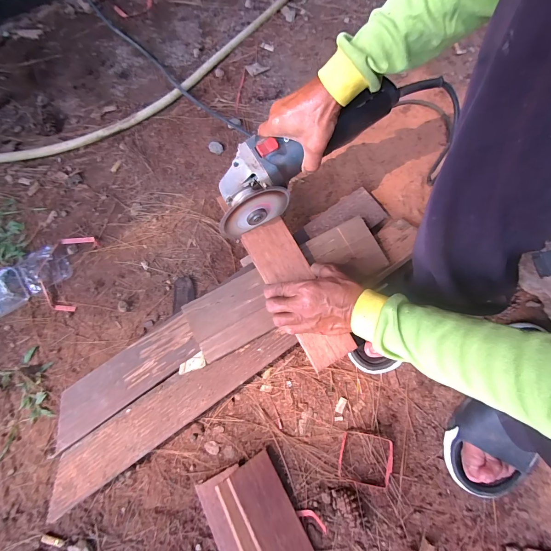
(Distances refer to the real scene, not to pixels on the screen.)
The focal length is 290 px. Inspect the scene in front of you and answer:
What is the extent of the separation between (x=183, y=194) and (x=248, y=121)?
196 mm

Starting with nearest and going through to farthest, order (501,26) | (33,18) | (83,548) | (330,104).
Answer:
(501,26), (330,104), (83,548), (33,18)

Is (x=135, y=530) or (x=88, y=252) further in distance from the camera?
(x=88, y=252)

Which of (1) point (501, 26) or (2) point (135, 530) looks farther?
(2) point (135, 530)

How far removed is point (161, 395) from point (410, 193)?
0.524 m

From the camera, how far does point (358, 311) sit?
0.346 meters

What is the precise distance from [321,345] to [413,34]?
351 millimetres

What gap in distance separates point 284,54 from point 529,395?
0.702 metres

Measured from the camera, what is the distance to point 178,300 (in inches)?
19.19

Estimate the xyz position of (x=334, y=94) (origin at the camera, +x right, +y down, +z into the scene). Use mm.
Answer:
(66, -200, 325)

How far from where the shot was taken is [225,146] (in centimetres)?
56.3

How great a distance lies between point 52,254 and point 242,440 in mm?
455

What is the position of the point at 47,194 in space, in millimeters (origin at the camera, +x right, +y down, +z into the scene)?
(-427, -151, 548)

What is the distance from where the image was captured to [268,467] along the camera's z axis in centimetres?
41.8

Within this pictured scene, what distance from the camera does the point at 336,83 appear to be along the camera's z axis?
31.8cm

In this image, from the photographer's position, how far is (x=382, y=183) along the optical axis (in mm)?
541

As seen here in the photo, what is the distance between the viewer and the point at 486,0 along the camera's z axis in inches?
10.50

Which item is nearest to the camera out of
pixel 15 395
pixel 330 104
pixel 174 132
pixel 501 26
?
pixel 501 26

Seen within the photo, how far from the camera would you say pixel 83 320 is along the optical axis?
1.613ft

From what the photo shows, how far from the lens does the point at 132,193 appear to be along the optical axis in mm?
547

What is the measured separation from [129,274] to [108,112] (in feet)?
1.142

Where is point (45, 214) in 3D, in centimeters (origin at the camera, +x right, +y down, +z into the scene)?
(-42.1, -11.1, 53.6)

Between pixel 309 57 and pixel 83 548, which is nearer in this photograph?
pixel 83 548
